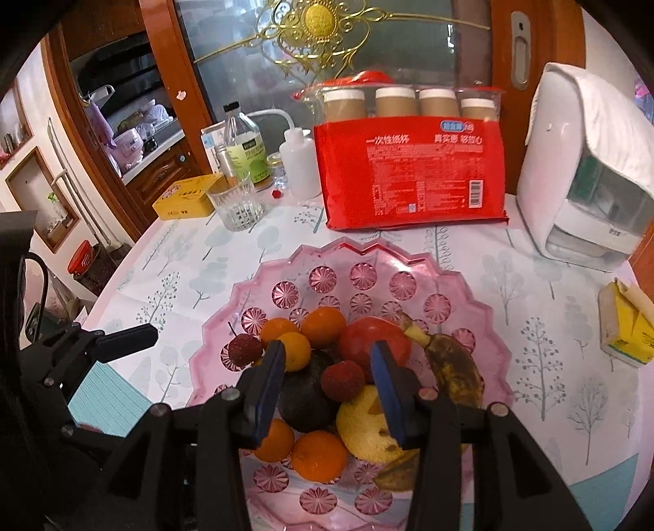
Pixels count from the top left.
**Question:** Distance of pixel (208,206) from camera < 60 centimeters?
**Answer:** Yes

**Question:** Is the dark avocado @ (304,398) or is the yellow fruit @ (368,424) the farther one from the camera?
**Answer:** The dark avocado

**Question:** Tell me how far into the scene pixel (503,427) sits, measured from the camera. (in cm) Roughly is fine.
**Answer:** Approx. 5 centimeters

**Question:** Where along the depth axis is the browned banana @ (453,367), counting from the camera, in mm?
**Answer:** Approx. 166 millimeters

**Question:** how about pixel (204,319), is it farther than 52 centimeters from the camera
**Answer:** No

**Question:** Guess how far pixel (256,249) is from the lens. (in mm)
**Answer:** Approx. 380 millimeters

